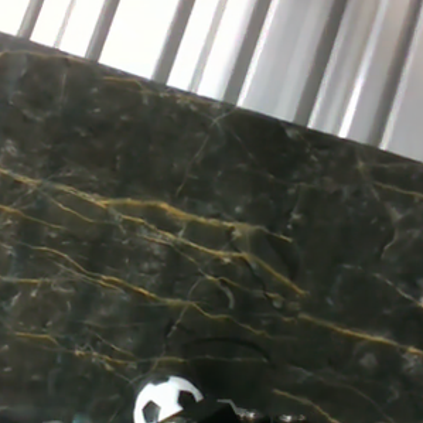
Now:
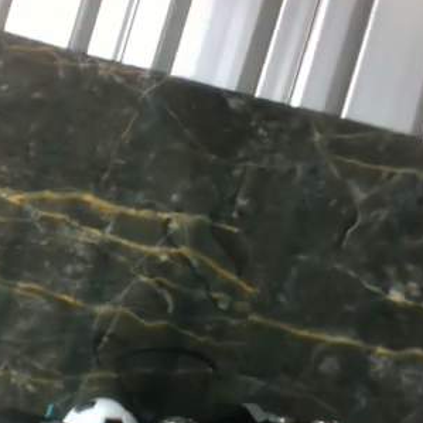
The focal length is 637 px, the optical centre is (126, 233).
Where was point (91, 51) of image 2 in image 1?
[170, 83]
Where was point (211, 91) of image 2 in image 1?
[271, 121]
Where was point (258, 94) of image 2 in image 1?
[310, 126]
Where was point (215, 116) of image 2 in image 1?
[274, 143]
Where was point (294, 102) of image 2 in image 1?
[342, 134]
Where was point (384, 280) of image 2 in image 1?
[415, 289]
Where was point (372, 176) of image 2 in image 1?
[407, 200]
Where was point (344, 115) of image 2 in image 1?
[384, 147]
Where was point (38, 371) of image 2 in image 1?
[115, 352]
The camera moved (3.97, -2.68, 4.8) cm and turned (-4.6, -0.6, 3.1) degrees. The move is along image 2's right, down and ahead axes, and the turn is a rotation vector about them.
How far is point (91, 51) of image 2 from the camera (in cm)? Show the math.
Same point in image 1: (170, 83)
Lens distortion: small
Without the rotation = (170, 83) rotated by (4.6, 0.6, -3.1) degrees = (168, 25)
Parallax in x = 168 − 91 = 77 px
Pixels from centre = 168 − 126 = 42 px
Depth = (focal length × move right − pixels from centre × move ahead) ÷ parallax = (637 × 3.97 − 42 × 4.8) ÷ 77 = (2528.89 − 201.6) ÷ 77 = 2327.29 ÷ 77 = 30.2 cm
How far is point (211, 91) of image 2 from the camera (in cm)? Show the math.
Same point in image 1: (271, 121)
Lens distortion: small
Without the rotation = (271, 121) rotated by (4.6, 0.6, -3.1) degrees = (273, 59)
Parallax in x = 273 − 211 = 62 px
Pixels from centre = 273 − 126 = 147 px
Depth = (focal length × move right − pixels from centre × move ahead) ÷ parallax = (637 × 3.97 − 147 × 4.8) ÷ 62 = (2528.89 − 705.6) ÷ 62 = 1823.29 ÷ 62 = 29.4 cm
